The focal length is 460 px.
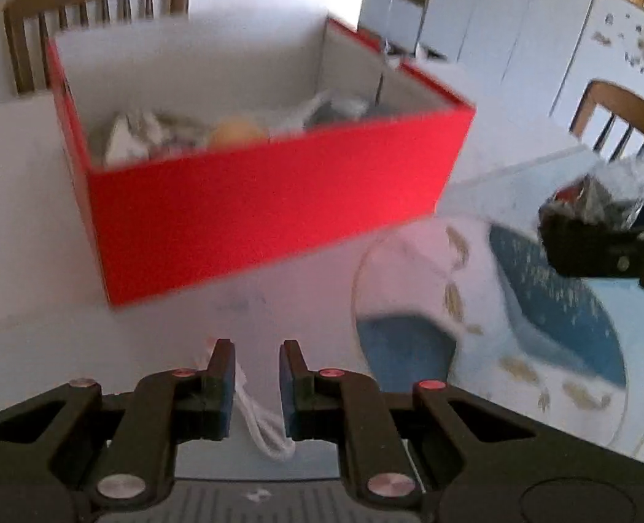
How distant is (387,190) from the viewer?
0.328 metres

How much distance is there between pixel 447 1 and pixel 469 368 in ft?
8.569

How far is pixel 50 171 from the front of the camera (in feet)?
1.106

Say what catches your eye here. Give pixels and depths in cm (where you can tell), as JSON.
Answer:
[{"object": "red cardboard box", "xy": [262, 213], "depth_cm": 27.1}, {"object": "cord", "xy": [262, 422]}]

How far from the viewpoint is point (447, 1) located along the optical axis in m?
2.278

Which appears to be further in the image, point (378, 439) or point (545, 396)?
point (545, 396)

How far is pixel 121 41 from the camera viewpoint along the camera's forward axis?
1.074 ft

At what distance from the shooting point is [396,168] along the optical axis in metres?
0.315

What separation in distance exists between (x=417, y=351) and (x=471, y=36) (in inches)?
98.03

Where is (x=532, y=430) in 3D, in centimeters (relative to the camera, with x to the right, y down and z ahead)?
(4.0, 3.1, 7.6)

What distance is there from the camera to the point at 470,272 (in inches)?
14.01

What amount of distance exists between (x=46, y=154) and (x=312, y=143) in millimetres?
262

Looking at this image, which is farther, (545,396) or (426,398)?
(545,396)

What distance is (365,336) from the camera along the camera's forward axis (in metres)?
0.292

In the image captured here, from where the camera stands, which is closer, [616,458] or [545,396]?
[616,458]

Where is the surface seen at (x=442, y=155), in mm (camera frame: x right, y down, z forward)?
(93, -79, 337)

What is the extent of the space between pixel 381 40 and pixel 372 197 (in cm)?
287.2

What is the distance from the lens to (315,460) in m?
0.227
